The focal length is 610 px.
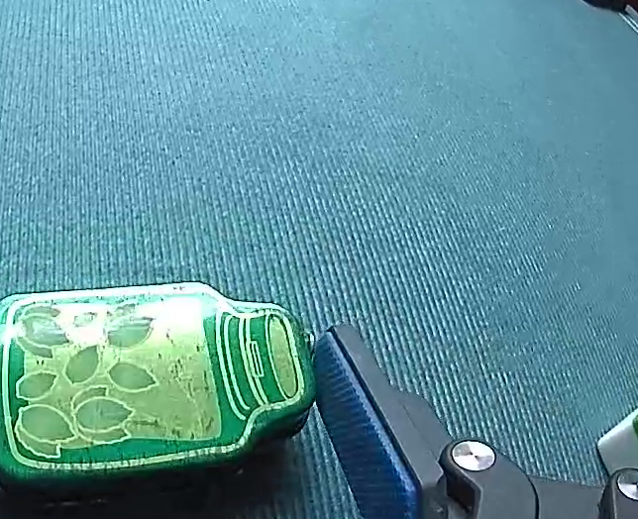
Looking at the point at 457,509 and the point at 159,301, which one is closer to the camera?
the point at 457,509

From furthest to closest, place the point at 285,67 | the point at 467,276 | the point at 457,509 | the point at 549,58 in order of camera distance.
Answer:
the point at 549,58 → the point at 285,67 → the point at 467,276 → the point at 457,509

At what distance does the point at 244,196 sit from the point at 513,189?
0.357 ft

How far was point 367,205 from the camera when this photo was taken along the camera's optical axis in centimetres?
19.0

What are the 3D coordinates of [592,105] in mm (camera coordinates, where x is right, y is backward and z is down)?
(152, -301, -74)

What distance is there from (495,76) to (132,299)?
0.221 m

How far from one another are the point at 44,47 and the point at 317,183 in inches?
4.07

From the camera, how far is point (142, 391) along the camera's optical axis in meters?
0.105

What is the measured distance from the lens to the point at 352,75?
0.230 metres

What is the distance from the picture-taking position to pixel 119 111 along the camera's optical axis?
0.580ft

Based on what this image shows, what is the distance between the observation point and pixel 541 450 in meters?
0.162

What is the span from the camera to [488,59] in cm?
28.2

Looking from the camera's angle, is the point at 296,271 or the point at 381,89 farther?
the point at 381,89

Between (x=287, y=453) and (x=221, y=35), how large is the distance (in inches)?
6.10

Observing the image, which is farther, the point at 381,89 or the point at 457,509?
the point at 381,89

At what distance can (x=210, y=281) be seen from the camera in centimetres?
15.4

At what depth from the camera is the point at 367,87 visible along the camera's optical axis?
0.751ft

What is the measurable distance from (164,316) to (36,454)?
0.036 meters

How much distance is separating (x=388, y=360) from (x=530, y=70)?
0.202m

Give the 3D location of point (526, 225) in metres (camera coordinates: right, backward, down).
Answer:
(0.076, -0.215, -0.010)

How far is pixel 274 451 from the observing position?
0.442 feet

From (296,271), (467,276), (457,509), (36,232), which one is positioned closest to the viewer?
(457,509)

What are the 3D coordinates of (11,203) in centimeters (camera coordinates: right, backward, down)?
(-7.9, -14.4, -1.4)
